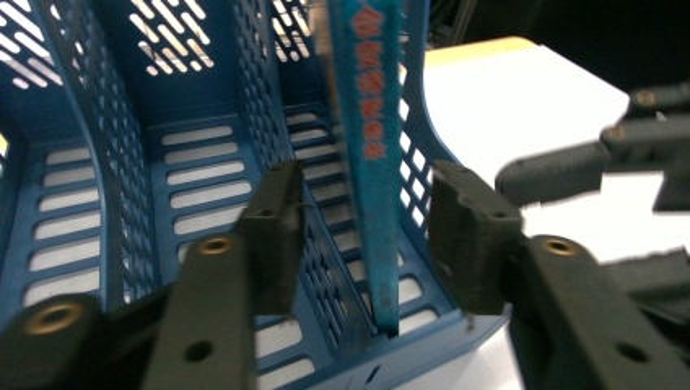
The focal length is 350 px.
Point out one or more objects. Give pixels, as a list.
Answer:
- picture book [370, 155]

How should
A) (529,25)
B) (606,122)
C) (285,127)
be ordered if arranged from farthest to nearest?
(529,25)
(606,122)
(285,127)

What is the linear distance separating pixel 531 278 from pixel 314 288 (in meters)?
0.14

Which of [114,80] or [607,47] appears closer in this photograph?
[114,80]

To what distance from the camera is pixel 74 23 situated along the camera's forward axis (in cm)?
16.6

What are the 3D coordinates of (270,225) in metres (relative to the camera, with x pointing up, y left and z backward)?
(-0.007, 0.016, -0.078)

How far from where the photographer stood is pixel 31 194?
0.25 meters

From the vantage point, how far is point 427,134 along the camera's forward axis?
20.8 cm

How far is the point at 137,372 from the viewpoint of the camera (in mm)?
65

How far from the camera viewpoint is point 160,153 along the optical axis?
0.29 meters

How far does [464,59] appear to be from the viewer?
1.552 ft

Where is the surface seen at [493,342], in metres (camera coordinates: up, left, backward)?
(-0.090, -0.091, -0.216)

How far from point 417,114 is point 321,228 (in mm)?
102

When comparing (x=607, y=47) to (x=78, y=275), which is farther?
(x=607, y=47)

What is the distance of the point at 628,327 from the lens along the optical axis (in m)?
0.05

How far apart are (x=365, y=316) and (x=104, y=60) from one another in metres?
0.21

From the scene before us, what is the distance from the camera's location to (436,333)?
0.420ft
